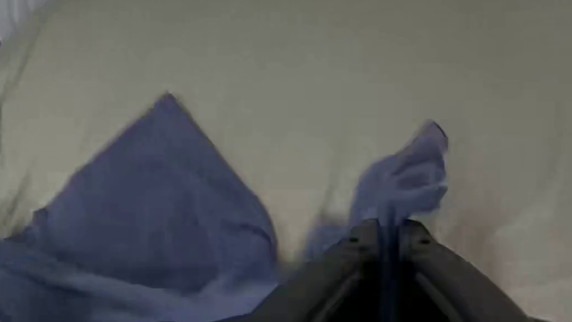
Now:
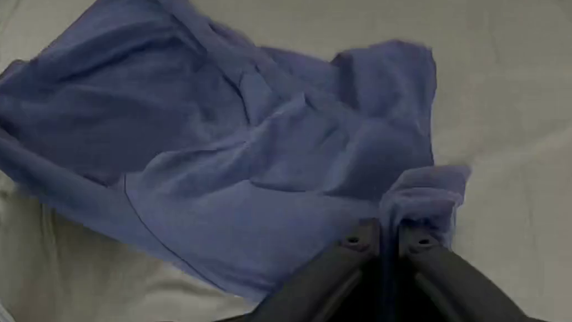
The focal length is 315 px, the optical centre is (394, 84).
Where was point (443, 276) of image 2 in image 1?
on the gripper
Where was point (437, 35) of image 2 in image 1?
[509, 211]
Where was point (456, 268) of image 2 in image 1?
on the gripper
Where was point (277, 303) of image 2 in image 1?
on the gripper
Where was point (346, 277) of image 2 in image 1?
on the gripper
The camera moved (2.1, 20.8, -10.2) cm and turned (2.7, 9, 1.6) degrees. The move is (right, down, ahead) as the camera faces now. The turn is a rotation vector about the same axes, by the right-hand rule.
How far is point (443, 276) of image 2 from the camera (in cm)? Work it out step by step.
Same point in image 1: it moves with the camera, so can't triangulate
Depth by eye ~ 7.1 cm
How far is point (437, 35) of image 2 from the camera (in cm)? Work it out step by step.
Same point in image 1: (509, 211)
Lens distortion: too large to triangulate
Depth by eye ~ 41.0 cm
